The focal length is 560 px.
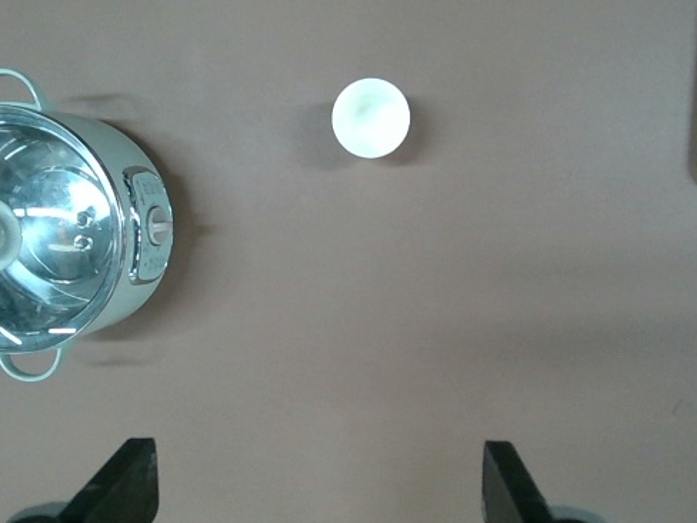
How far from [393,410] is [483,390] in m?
0.110

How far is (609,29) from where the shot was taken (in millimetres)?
597

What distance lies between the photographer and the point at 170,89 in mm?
641

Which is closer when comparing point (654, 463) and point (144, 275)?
point (144, 275)

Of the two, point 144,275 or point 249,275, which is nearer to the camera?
point 144,275

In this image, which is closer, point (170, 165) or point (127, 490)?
point (127, 490)

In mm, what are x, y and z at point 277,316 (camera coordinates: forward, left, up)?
(664, 84, -66)

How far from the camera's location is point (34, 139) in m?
0.559

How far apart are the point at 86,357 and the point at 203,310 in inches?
6.45

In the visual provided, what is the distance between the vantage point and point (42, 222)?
60.6 cm

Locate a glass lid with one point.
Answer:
(30, 227)

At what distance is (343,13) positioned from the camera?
0.617 meters

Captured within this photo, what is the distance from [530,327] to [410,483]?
0.240 metres

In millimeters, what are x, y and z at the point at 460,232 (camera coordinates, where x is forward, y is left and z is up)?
(636, -129, 34)

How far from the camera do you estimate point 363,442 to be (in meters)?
0.675

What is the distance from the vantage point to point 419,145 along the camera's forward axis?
628 mm

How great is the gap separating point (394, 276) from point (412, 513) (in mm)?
297

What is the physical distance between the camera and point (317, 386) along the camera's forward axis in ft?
2.200
